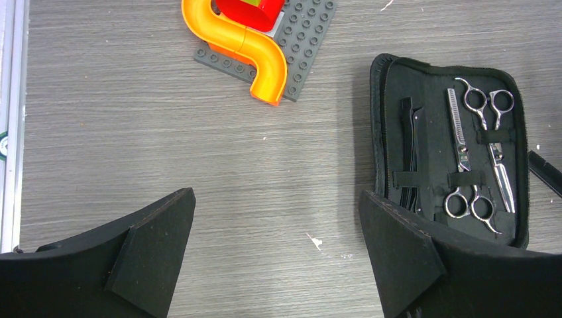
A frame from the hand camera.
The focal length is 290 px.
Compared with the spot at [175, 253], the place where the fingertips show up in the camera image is higher.
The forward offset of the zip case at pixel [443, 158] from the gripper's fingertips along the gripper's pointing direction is 5 inches.
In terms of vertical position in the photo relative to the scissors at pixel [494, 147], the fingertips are further down.
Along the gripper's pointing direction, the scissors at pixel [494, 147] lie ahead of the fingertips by 5 inches.
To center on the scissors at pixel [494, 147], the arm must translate right.
